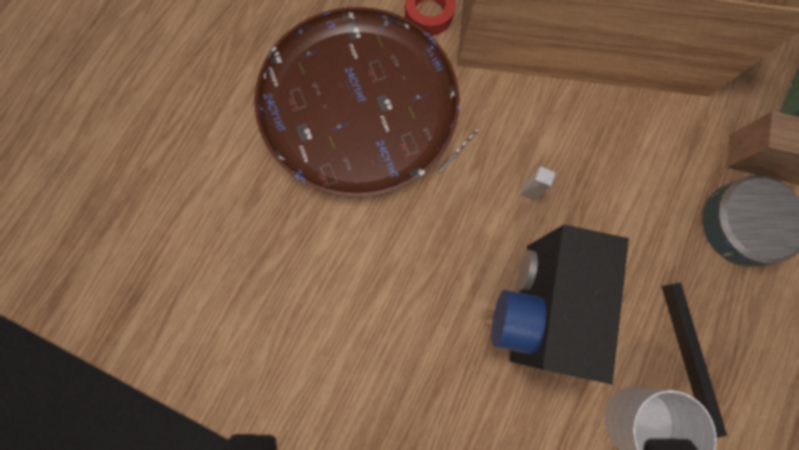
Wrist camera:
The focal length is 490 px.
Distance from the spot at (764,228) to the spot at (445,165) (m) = 0.302
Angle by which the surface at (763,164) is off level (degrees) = 90
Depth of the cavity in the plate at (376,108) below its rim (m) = 0.015
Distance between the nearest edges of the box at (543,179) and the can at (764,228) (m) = 0.163
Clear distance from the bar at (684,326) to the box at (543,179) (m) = 0.146
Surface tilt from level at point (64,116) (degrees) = 0
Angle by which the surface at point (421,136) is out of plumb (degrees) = 90
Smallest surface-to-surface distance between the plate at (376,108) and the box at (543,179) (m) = 0.084
